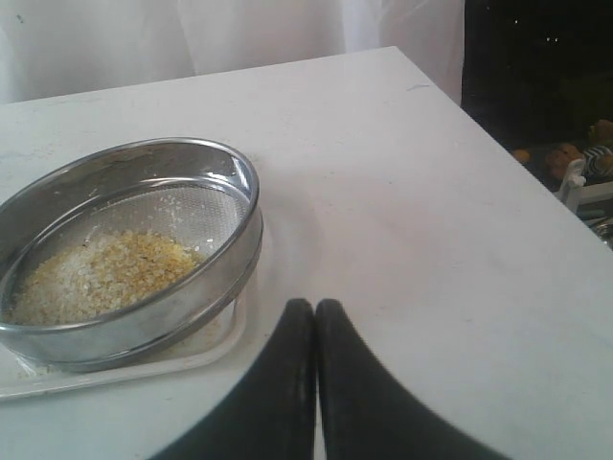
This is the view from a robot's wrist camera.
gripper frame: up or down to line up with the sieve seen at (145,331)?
down
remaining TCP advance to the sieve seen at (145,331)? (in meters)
0.138 m
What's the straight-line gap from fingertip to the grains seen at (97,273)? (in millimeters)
284 mm
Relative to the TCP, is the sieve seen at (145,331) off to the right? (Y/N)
N
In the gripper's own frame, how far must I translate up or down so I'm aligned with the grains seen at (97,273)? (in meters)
down 0.095 m
